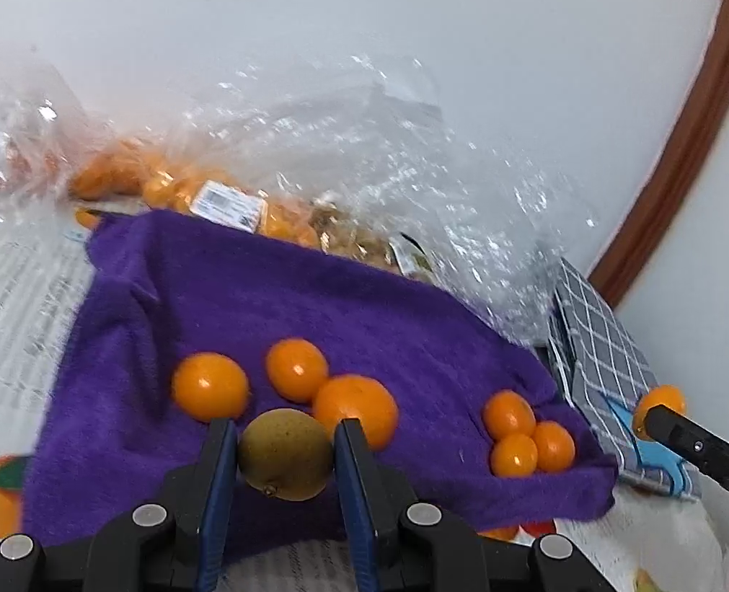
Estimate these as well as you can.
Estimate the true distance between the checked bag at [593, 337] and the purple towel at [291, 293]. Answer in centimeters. 38.7 cm
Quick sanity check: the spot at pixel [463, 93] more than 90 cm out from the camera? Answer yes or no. no
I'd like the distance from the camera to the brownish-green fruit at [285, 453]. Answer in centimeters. 10.9 cm
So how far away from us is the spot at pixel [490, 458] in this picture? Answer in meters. 0.271 m
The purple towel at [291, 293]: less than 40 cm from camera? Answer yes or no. yes
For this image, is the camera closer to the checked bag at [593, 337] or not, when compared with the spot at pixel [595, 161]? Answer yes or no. yes
